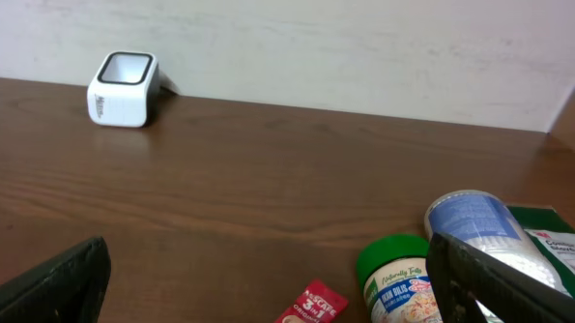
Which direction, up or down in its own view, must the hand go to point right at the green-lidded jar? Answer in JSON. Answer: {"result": "down"}
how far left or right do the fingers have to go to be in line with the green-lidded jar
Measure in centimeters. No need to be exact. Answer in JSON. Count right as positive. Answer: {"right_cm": 9}
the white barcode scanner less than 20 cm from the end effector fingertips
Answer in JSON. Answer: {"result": false}
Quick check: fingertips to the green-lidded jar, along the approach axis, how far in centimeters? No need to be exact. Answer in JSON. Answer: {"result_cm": 10}
